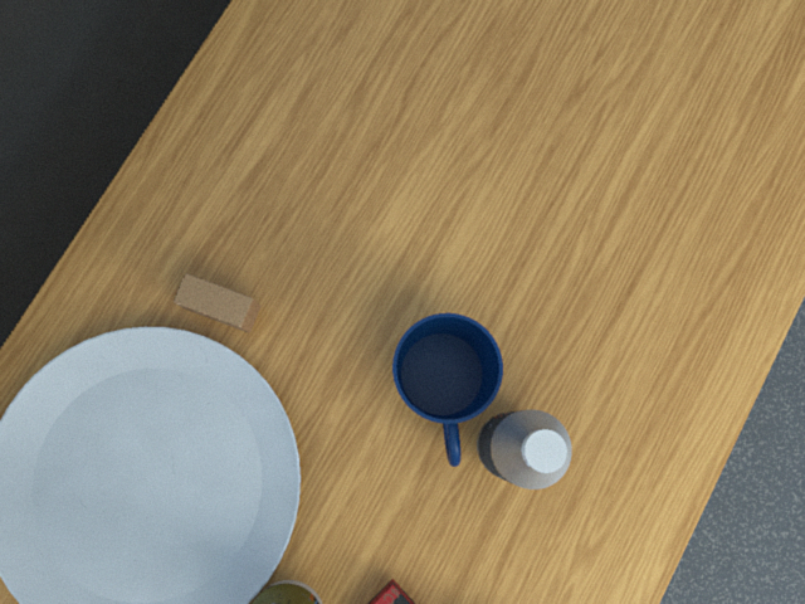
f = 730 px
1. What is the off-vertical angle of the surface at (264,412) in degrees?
66°.
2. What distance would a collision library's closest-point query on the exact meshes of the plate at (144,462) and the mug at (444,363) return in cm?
10.2 centimetres.
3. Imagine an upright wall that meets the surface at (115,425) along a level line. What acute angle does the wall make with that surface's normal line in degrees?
0°.
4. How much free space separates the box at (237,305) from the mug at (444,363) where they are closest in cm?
13.8 centimetres.
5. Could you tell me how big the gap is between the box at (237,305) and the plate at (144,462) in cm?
1.8 centimetres.
